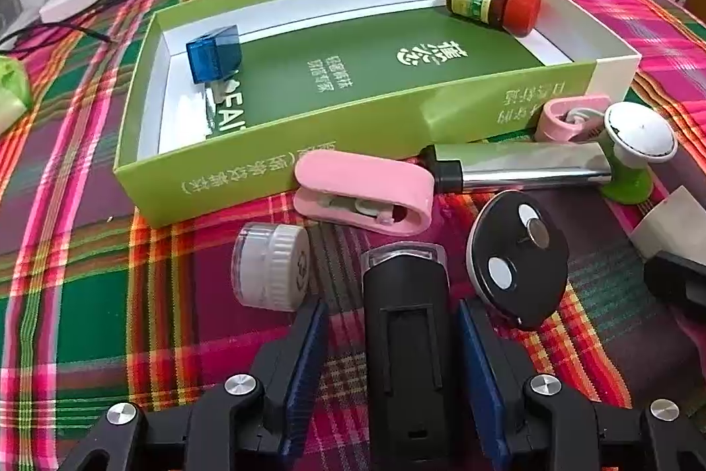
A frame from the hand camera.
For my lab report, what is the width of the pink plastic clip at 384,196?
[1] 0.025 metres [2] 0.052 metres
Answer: [1]
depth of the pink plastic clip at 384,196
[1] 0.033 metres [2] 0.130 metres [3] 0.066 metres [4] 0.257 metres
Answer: [2]
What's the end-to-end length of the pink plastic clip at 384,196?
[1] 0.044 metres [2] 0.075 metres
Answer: [1]
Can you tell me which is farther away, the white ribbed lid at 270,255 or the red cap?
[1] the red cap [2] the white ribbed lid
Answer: [1]
